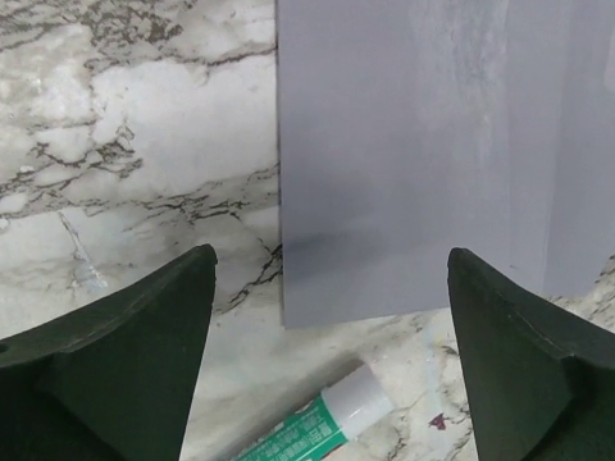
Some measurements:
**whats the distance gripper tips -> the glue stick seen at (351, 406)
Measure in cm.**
6.7

